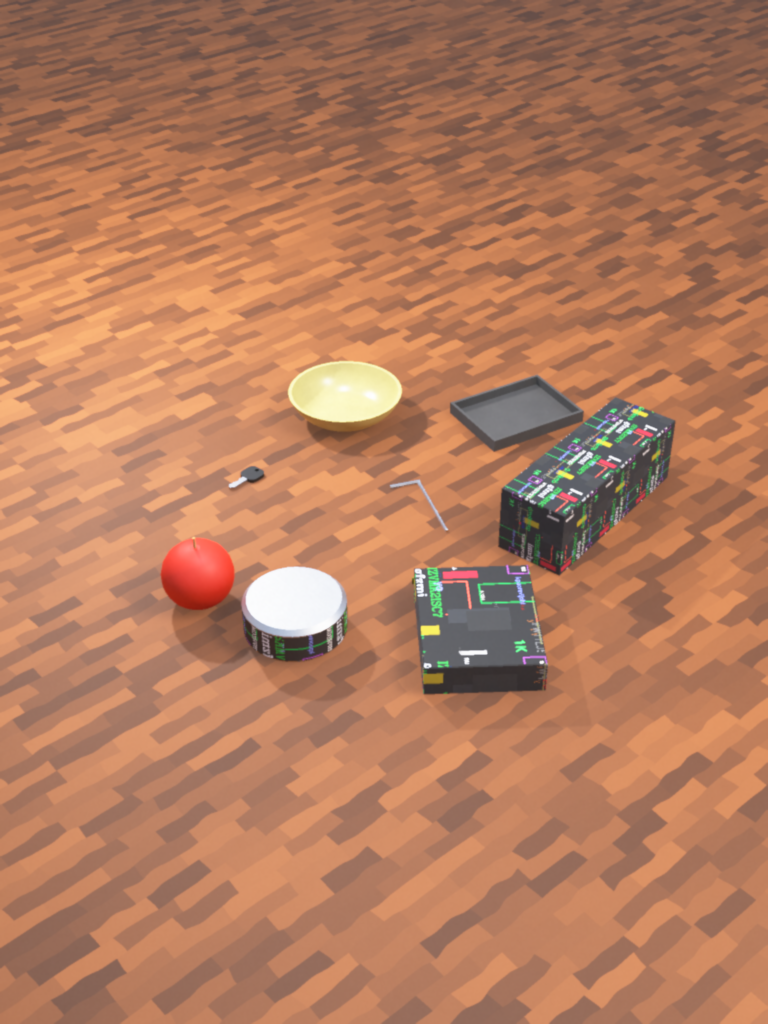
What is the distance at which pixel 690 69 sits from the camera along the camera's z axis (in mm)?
2180

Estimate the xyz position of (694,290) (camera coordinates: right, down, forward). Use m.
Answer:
(0.359, -0.256, 1.599)

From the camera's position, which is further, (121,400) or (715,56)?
(715,56)

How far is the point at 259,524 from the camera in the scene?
125.0 cm

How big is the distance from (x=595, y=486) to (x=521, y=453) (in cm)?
16.6

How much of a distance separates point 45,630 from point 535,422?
52.4cm

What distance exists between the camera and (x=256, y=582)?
1131 mm

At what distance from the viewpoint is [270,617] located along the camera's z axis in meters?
1.10

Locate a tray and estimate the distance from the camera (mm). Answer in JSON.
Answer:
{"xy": [516, 412], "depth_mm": 1390}

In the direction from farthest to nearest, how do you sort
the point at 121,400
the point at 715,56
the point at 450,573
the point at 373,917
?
the point at 715,56, the point at 121,400, the point at 450,573, the point at 373,917

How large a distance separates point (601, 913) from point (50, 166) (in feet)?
4.47

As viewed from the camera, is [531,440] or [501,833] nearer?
[501,833]

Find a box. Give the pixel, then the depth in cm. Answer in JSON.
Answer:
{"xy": [478, 630], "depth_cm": 109.2}

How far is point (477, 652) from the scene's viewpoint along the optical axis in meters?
1.07

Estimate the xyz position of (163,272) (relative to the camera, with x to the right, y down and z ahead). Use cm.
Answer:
(-26.1, -28.4, 164.1)

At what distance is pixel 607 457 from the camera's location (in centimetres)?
121.7

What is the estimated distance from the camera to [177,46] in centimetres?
227.8

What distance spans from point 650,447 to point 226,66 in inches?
49.54

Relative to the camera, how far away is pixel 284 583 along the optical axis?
1.13m
